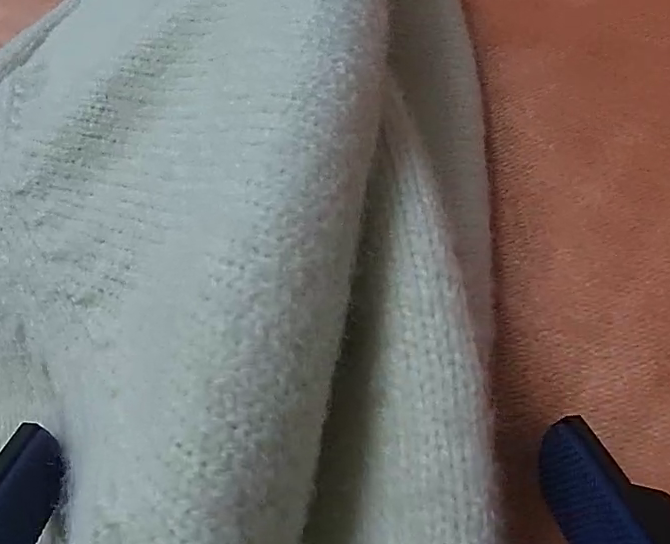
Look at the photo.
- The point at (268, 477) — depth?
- 0.08 meters
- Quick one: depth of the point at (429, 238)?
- 0.10 meters
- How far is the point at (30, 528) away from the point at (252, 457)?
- 0.05 meters
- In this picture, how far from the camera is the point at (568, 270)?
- 0.11 meters
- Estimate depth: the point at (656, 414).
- 0.10 meters
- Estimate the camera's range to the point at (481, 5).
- 0.15 meters
